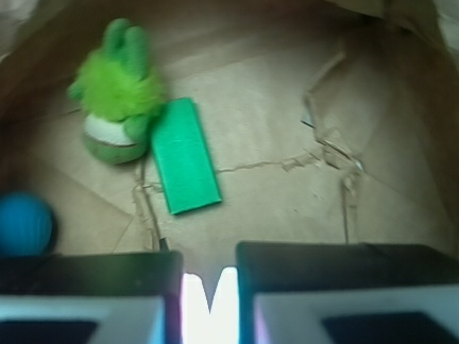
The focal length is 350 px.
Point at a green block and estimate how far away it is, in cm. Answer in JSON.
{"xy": [177, 140], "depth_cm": 19.4}
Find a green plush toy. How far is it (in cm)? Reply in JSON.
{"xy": [117, 87], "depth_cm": 16.6}
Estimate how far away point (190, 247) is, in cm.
19.6
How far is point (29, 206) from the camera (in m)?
0.185
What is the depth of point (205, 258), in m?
0.195
